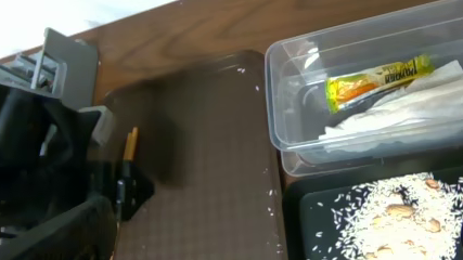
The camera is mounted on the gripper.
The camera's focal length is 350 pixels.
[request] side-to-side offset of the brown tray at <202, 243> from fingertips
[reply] left 10.3 centimeters
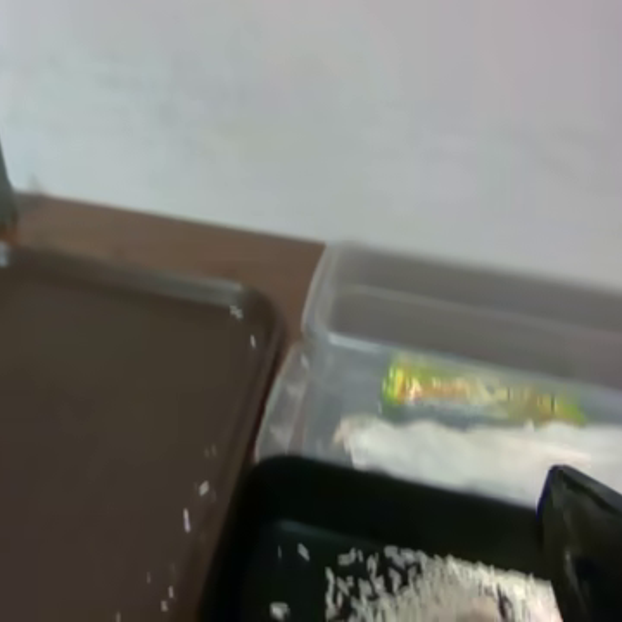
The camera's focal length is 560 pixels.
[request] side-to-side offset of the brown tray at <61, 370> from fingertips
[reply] left 13.3 centimeters
